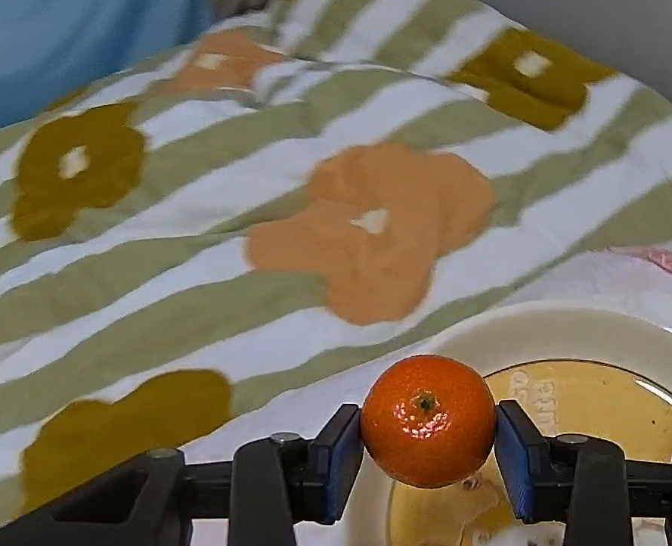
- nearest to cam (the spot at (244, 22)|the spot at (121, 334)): The spot at (121, 334)
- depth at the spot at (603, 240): 550 mm
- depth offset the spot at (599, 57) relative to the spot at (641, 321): 764 mm
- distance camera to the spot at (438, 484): 137 mm
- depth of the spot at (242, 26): 1081 mm
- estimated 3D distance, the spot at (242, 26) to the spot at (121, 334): 751 mm
